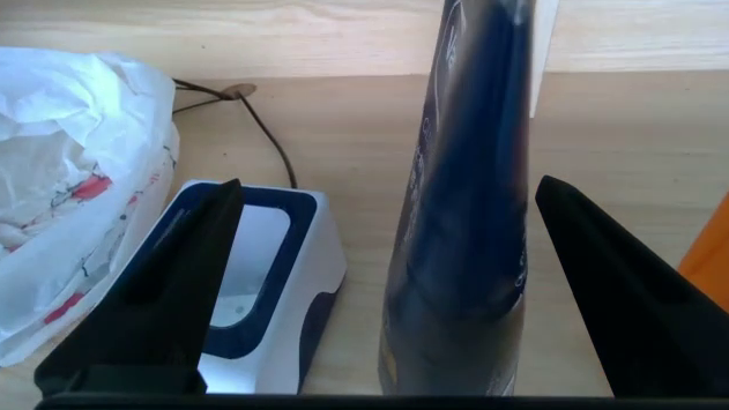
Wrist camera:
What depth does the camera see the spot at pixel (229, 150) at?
38.3 centimetres.
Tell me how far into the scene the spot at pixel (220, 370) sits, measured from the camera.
14.9 centimetres.
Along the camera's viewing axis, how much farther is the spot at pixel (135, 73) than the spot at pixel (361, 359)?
13.3 centimetres.
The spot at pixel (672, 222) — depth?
25.8 centimetres.
